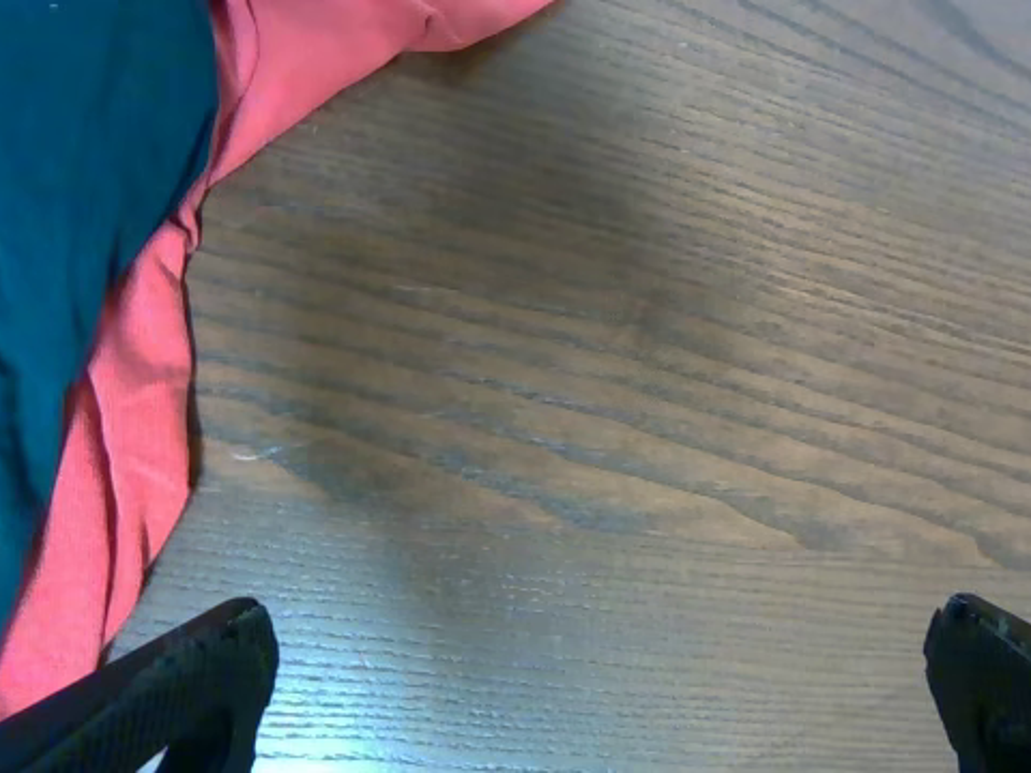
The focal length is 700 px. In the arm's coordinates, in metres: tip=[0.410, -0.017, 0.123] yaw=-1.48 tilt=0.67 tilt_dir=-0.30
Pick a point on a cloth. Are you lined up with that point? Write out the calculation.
Cloth: pixel (301, 46)
Going straight down, the gripper lands at: (478, 557)
Offset right in the picture ~ -0.061 m
Offset up in the picture ~ 0.154 m
Picture right, in the arm's axes = (cos(yaw), sin(yaw)) = (cos(-1.48), sin(-1.48)) = (0.091, -0.996)
Picture up, in the arm's axes = (-sin(yaw), cos(yaw)) = (0.996, 0.091)
Move = offset right * picture right + offset up * picture up = -0.061 * (0.091, -0.996) + 0.154 * (0.996, 0.091) = (0.148, 0.075) m
Goal = tip + move = (0.410, -0.017) + (0.148, 0.075) = (0.558, 0.058) m
Length of the move = sqrt(0.148**2 + 0.075**2) = 0.166 m
Lined up (within 0.02 m)? 0.166 >= 0.02, so no
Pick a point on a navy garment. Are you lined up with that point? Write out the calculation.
Navy garment: pixel (63, 84)
Going straight down, the gripper lands at: (478, 557)
Offset right in the picture ~ -0.112 m
Offset up in the picture ~ 0.119 m
Picture right, in the arm's axes = (cos(yaw), sin(yaw)) = (cos(-1.48), sin(-1.48)) = (0.091, -0.996)
Picture up, in the arm's axes = (-sin(yaw), cos(yaw)) = (0.996, 0.091)
Move = offset right * picture right + offset up * picture up = -0.112 * (0.091, -0.996) + 0.119 * (0.996, 0.091) = (0.108, 0.122) m
Goal = tip + move = (0.410, -0.017) + (0.108, 0.122) = (0.518, 0.105) m
Length of the move = sqrt(0.108**2 + 0.122**2) = 0.163 m
Lined up (within 0.02 m)? 0.163 >= 0.02, so no
